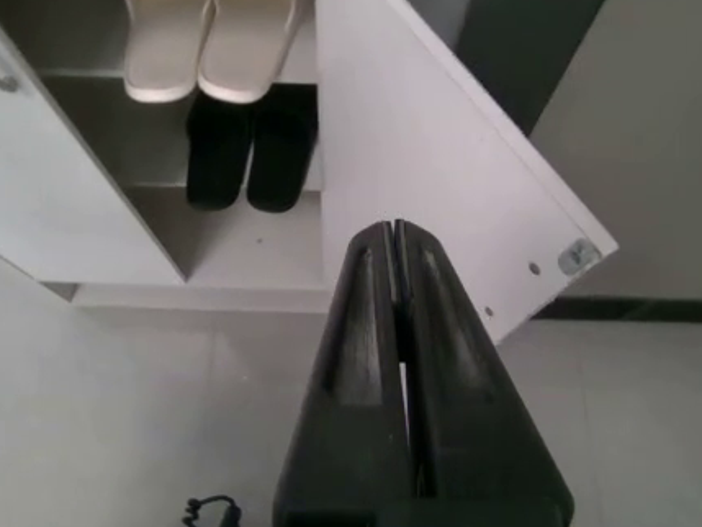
is the spot at pixel [262, 157] behind the spot at pixel [138, 421] depth-wise
Answer: No
Quick one: the spot at pixel [567, 102] or the spot at pixel [236, 390], which is farther out from the camera?
Answer: The spot at pixel [236, 390]
How far off is the spot at pixel [292, 326] from whoever took this picture?
Answer: 107.3 centimetres
Less than 50 centimetres between the lens and the spot at pixel [311, 254]?
Answer: No
Let me know the depth of the spot at pixel [179, 300].
Answer: 108.1 centimetres
Distance from the spot at pixel [292, 326] to the spot at pixel [179, 300]?
Answer: 23.4 centimetres
